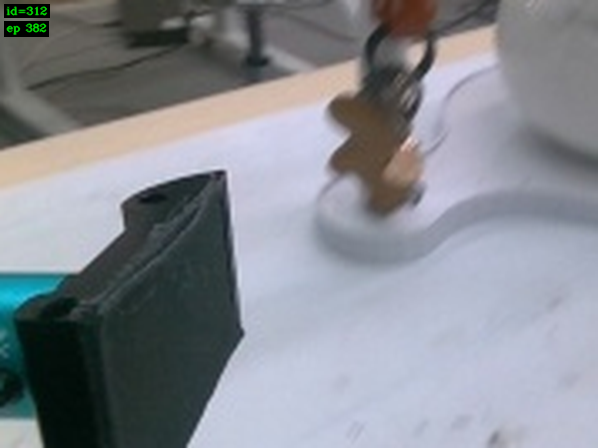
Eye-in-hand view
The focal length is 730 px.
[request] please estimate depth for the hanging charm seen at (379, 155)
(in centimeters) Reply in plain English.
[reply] The distance between the lens and the hanging charm seen at (379, 155) is 30.5 centimetres.
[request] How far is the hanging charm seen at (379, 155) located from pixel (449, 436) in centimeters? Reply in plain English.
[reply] The Euclidean distance from the hanging charm seen at (379, 155) to pixel (449, 436) measures 12.1 centimetres.
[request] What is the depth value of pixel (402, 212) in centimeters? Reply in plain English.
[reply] The scene depth at pixel (402, 212) is 32.2 centimetres.
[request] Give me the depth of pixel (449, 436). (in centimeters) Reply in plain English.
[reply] Pixel (449, 436) lies at roughly 23.8 centimetres from the camera.
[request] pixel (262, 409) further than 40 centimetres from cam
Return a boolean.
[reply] False
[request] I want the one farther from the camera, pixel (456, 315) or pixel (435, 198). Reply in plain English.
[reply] Comparing how far pixel (456, 315) and pixel (435, 198) are from the camera, the farther is pixel (435, 198).
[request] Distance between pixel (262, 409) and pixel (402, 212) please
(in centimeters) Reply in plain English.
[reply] The distance from pixel (262, 409) to pixel (402, 212) is 11.3 centimetres.
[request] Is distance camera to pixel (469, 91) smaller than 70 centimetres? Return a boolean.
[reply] True
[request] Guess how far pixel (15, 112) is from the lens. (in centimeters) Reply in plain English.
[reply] Looking through the camera, pixel (15, 112) is about 174.5 centimetres away.
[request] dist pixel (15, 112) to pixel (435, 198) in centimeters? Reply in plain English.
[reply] From pixel (15, 112) to pixel (435, 198) it is 158.8 centimetres.
